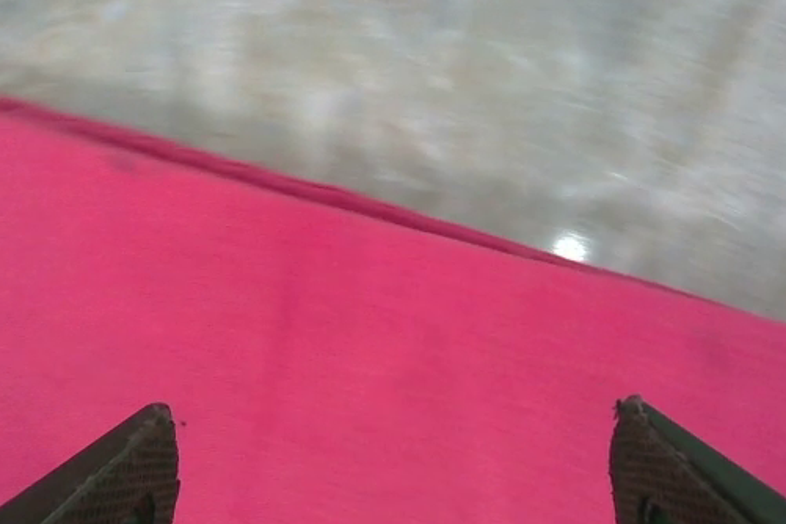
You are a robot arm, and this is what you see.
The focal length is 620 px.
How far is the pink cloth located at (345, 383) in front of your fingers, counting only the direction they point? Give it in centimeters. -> 10.3
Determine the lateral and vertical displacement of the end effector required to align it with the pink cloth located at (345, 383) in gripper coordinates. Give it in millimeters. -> left by 16; down by 80
